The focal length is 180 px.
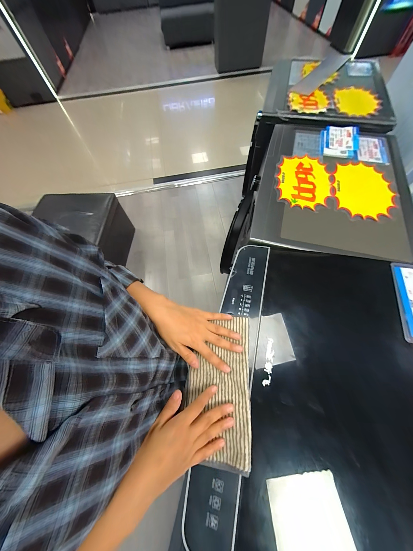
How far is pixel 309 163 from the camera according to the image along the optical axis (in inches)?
24.82

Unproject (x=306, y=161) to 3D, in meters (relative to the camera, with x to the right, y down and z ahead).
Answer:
(0.357, -0.406, 0.634)

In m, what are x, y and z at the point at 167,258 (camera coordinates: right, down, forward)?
(-0.364, -0.164, 1.675)

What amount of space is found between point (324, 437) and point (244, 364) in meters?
0.158

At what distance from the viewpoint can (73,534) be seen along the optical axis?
14.8 cm

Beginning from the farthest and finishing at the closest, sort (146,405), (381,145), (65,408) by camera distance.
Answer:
(381,145) > (146,405) > (65,408)

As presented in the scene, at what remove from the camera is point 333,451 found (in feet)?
0.902

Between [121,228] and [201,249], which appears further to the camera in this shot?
[201,249]

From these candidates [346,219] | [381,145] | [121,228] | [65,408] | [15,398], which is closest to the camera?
[15,398]

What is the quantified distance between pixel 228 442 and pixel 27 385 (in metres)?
0.289

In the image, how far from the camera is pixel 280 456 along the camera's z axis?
273 millimetres

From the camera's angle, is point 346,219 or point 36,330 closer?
point 36,330

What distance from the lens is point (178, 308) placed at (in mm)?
344

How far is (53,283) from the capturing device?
18.2cm

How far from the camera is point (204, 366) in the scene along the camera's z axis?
33.4cm

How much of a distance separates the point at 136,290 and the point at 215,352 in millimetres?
193

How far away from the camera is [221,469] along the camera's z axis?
0.270 m

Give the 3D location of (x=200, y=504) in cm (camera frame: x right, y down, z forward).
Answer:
(-0.8, 33.4, 26.0)

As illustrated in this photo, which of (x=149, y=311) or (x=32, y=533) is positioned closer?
(x=32, y=533)

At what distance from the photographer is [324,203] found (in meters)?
0.540

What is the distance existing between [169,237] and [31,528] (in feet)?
5.702

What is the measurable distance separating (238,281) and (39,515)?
376 millimetres

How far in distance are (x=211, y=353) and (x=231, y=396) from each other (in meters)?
0.076
